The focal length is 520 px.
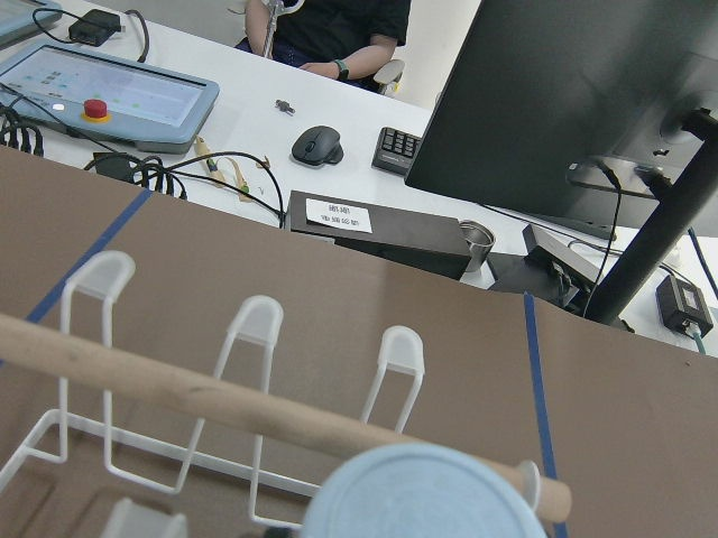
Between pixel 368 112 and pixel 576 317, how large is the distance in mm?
646

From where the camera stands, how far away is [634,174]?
1.973ft

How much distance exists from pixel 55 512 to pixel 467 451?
0.268 metres

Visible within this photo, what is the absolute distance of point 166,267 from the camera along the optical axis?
17.42 inches

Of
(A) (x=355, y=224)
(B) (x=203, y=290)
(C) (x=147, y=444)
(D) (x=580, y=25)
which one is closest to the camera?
(C) (x=147, y=444)

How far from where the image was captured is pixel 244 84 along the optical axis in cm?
97.1

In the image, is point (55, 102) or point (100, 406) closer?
point (100, 406)

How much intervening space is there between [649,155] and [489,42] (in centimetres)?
24.6

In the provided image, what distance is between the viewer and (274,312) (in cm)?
22.2

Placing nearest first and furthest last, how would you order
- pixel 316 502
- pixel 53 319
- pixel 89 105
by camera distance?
pixel 316 502 → pixel 53 319 → pixel 89 105

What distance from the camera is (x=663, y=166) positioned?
1.955ft

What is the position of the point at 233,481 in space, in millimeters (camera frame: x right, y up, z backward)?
(-78, -132, -319)

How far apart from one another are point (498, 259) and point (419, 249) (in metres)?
0.188

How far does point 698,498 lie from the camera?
412 millimetres

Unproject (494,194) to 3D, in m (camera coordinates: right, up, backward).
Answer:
(0.155, 0.085, -0.603)

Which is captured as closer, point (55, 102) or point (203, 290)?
point (203, 290)

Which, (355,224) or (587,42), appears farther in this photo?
(355,224)

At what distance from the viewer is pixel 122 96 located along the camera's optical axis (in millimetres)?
773

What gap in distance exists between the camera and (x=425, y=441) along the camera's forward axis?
0.384 meters

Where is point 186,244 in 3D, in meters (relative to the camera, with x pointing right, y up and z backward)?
(-0.157, 0.020, -0.470)

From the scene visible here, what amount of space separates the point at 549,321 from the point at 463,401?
15.7 centimetres

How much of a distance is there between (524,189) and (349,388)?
336mm

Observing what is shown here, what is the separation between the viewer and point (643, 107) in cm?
53.4
